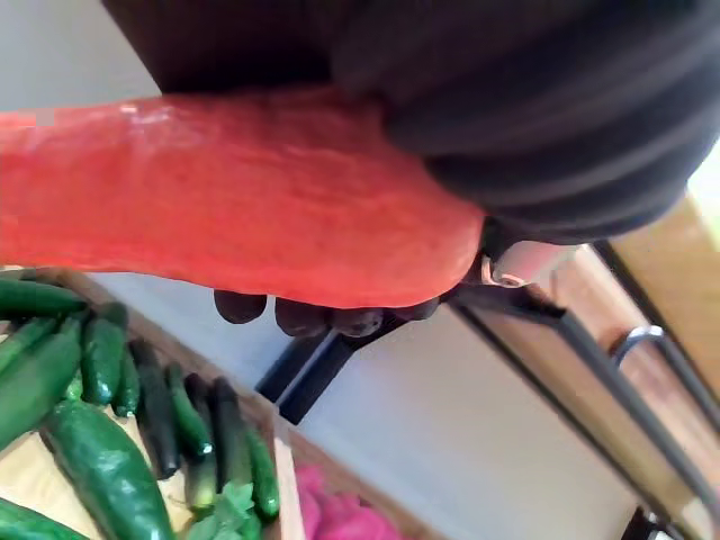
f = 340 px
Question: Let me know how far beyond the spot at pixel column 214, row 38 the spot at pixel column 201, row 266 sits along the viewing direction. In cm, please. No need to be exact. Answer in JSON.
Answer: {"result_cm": 3}

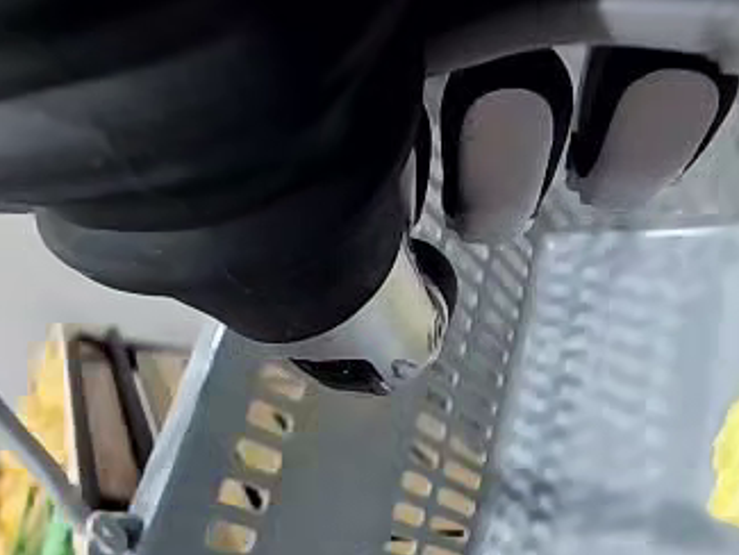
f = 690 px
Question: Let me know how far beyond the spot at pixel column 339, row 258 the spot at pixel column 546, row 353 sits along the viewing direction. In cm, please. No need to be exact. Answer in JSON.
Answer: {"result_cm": 26}

